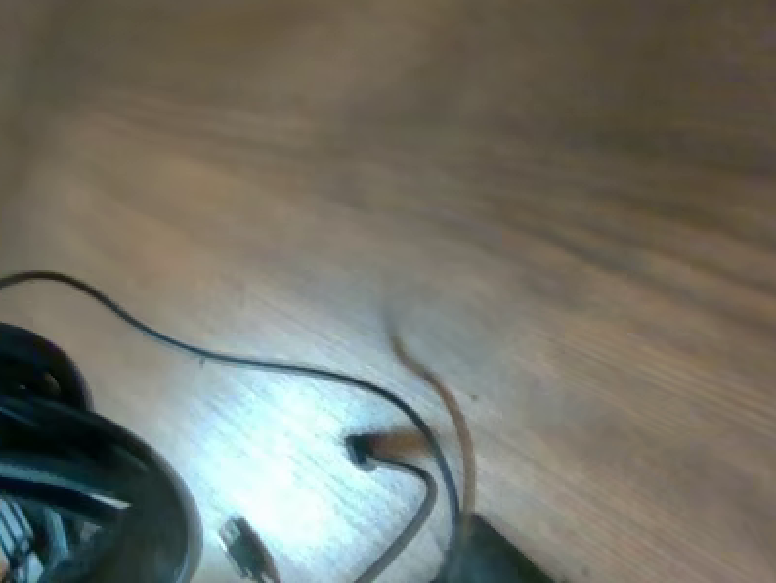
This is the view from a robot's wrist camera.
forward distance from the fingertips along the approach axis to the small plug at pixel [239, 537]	18.6 cm.
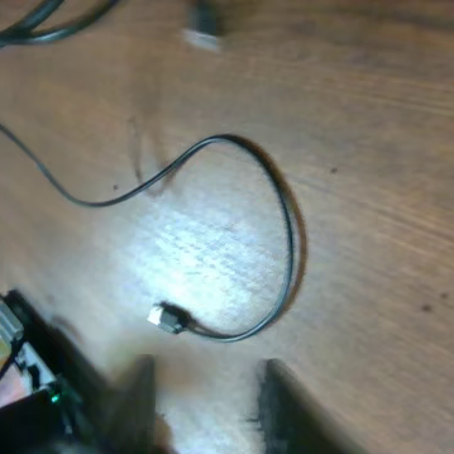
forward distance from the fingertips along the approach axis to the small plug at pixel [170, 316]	16.4 cm.
